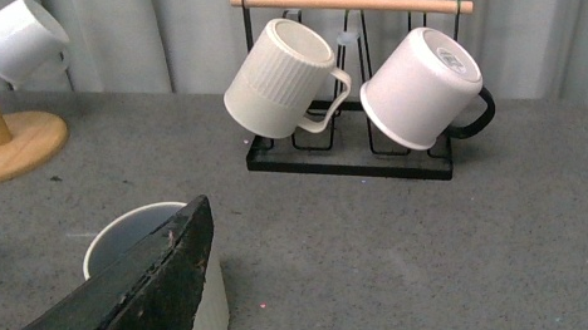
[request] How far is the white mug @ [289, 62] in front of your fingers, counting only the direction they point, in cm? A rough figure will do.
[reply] around 34 centimetres
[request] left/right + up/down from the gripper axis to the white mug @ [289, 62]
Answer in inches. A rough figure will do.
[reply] left by 3 inches; down by 5 inches
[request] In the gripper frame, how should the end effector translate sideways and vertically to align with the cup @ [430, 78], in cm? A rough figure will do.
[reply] right by 5 centimetres; down by 14 centimetres
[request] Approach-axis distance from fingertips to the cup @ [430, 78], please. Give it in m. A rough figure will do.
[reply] around 0.32 metres
